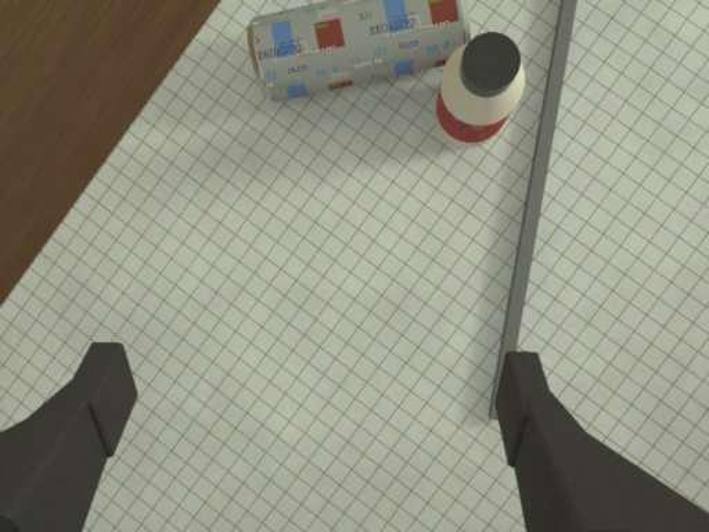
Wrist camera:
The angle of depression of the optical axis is 85 deg.
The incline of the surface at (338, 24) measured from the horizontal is 3 deg.
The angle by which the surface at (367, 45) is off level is 31 deg.
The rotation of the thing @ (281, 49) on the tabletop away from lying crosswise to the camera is 11 deg.
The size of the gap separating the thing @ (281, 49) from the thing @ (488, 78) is 0.5 centimeters.
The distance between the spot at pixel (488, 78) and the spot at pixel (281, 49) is 13.0 centimeters.
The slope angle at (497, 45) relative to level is 0 deg.
